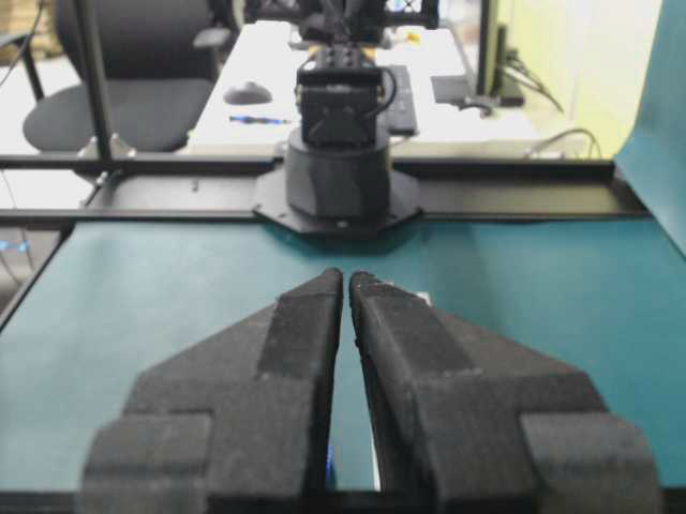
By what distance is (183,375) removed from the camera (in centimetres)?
9.2

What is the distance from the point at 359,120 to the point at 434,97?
0.594 m

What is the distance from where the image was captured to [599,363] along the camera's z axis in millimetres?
610

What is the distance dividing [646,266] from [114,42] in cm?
179.4

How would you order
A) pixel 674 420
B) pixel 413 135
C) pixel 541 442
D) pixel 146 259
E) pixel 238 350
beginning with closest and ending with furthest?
pixel 541 442
pixel 238 350
pixel 674 420
pixel 146 259
pixel 413 135

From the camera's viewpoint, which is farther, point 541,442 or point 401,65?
point 401,65

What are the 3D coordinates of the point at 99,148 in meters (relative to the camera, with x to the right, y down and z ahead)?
(-0.330, -0.164, 0.959)

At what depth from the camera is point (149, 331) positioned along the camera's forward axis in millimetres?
652

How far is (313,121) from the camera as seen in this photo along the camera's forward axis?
75.9 cm

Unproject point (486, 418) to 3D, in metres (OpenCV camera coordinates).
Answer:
(0.017, 0.018, 0.081)

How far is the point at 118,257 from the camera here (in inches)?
30.54

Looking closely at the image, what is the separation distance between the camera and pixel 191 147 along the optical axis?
1.099 m

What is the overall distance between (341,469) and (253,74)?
1.102 meters

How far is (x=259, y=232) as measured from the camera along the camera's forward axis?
0.822 metres

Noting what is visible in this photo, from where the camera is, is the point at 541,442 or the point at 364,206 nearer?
the point at 541,442

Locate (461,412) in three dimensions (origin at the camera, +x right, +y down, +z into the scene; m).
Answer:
(0.015, 0.017, 0.083)

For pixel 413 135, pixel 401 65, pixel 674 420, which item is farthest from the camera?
pixel 401 65

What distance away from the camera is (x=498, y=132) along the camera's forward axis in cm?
116.2

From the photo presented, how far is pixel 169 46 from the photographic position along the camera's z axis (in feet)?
6.956

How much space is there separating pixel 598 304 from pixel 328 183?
0.312 m

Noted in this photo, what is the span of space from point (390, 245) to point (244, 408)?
71.6 cm

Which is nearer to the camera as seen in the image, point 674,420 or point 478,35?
point 674,420

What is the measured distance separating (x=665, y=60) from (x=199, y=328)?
2.061 ft
